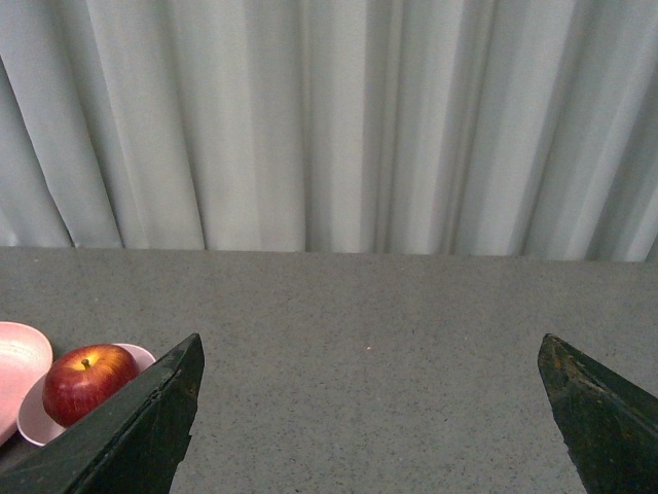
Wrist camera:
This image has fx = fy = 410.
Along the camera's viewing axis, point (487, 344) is 51cm out.
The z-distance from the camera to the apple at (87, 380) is 35cm.
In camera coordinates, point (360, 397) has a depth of 44cm.
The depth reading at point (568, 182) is 67cm.
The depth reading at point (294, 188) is 66cm.
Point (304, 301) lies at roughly 58cm from the camera.
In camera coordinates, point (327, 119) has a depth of 61cm.
